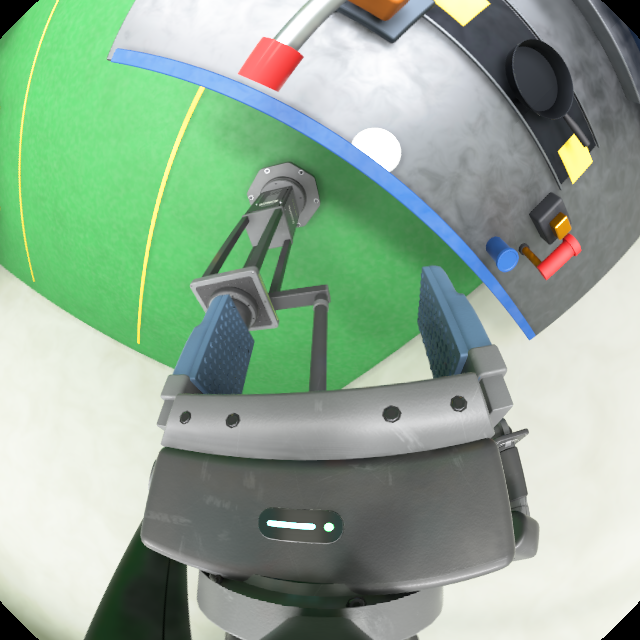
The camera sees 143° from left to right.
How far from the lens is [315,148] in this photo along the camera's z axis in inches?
42.81

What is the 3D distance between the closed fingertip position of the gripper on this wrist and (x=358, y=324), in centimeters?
185.5

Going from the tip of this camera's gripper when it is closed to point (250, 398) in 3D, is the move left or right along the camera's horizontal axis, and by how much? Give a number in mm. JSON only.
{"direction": "left", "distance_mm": 24}

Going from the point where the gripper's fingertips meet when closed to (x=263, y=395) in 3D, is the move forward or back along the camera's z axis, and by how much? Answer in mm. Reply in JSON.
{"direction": "back", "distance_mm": 61}

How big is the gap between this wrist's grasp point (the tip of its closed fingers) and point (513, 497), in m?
0.333

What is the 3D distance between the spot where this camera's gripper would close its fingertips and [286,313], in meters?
1.790

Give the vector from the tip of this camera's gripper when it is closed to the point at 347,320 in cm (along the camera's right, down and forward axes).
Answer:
(20.4, 1.0, 180.5)

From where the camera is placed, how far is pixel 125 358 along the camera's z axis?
2245 millimetres

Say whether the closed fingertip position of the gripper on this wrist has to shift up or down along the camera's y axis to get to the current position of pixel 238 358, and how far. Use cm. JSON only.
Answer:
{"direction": "down", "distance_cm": 2.6}

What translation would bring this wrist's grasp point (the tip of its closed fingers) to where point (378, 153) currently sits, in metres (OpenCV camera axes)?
(0.106, -0.307, 0.273)

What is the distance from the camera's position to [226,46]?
0.251 m

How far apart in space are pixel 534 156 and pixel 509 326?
125.1cm

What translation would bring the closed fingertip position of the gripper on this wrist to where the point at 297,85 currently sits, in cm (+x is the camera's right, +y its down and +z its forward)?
(-4.4, -41.5, 19.2)

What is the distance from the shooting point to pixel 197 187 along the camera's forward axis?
121.6 cm

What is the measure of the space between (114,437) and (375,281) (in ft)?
8.934

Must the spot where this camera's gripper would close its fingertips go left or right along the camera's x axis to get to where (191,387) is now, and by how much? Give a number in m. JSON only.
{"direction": "left", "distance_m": 0.054}

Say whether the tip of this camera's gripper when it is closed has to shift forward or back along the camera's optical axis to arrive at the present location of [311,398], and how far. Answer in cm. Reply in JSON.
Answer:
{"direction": "back", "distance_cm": 6.4}

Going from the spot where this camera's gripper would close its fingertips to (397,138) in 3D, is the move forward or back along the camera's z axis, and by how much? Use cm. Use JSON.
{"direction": "forward", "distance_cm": 25.8}

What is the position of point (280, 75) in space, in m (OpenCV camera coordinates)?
(-0.039, -0.244, 0.171)

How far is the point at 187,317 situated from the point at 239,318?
212.2 cm
